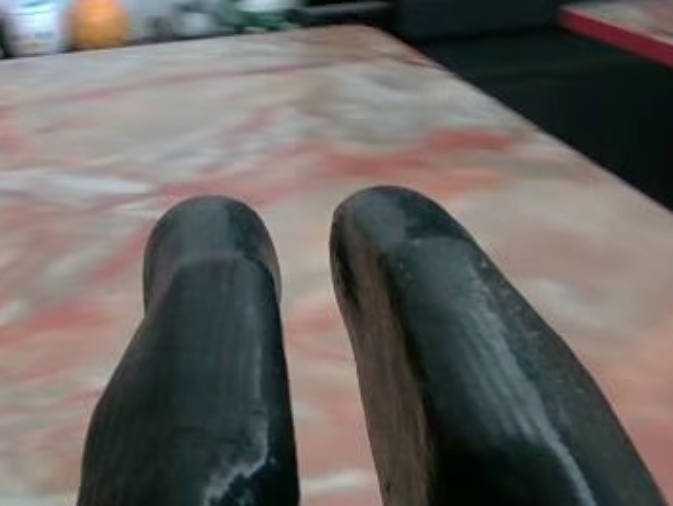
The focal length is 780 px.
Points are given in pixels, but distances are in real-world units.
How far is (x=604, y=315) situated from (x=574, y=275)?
35 mm

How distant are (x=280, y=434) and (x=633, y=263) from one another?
1.165 feet

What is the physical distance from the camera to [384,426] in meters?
0.081

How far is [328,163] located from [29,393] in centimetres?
26.5

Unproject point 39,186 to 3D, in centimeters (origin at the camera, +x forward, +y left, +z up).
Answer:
(48.5, 19.3, 4.3)

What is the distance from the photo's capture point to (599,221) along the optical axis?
0.431 meters

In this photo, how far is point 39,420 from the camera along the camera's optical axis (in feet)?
0.935

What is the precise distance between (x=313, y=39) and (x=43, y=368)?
0.617m

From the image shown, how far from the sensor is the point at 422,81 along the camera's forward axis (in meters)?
0.673

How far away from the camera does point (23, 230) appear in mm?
429

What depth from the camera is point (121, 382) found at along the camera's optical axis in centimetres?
7.1

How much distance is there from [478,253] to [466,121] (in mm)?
505

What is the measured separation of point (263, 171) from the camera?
500 mm

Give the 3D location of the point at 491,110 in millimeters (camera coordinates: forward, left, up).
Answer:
(596, -112, 105)

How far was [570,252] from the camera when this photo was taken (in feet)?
1.317

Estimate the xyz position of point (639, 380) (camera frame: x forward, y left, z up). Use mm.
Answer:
(313, -114, -49)

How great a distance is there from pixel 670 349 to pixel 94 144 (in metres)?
0.398

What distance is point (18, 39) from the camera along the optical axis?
137.1 centimetres
